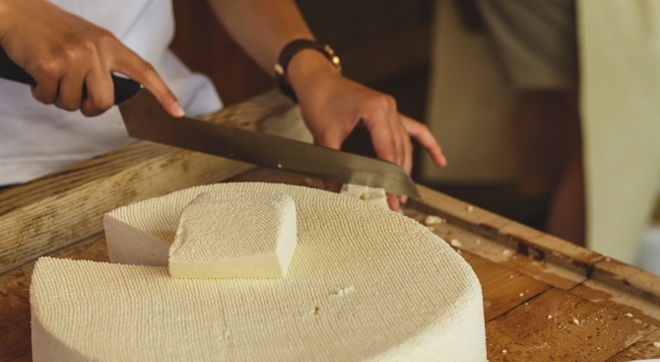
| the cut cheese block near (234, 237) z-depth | 113.6 centimetres. |
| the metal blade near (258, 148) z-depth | 137.8 centimetres. |
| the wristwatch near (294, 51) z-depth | 150.3 centimetres. |
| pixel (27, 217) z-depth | 129.5 centimetres. |
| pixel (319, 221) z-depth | 121.4 centimetres. |
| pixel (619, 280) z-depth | 127.0 centimetres. |
